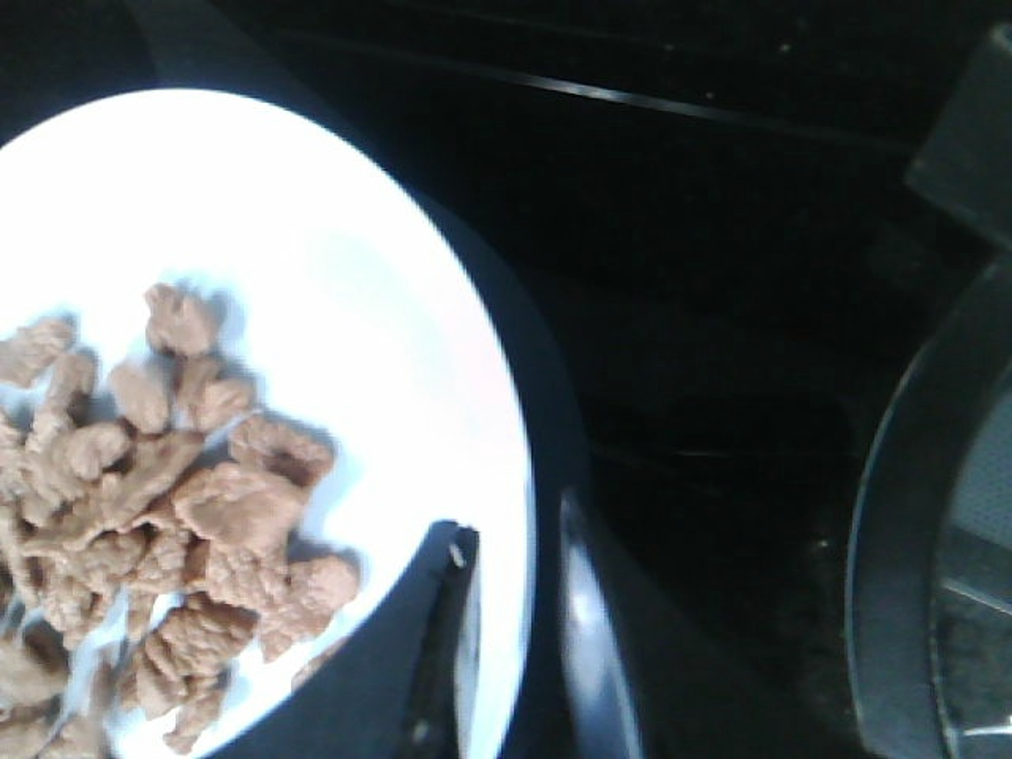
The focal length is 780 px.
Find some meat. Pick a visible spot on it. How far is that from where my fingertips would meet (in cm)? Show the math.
Where the fingertips would meet: pixel (520, 575), depth ≈ 11.7 cm
Meat: pixel (181, 324), depth ≈ 18.0 cm
Ahead = object depth - fingertip depth = 18.0 - 11.7 = 6.3 cm
Right of the fingertips ≈ -7.6 cm
Down from the fingertips ≈ -4.0 cm
Distance = √(ahead² + right² + down²) = √(6.3² + (-7.6)² + (-4.0)²) = 10.7 cm
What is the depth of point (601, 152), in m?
0.162
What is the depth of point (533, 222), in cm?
16.5
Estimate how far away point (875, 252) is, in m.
0.144
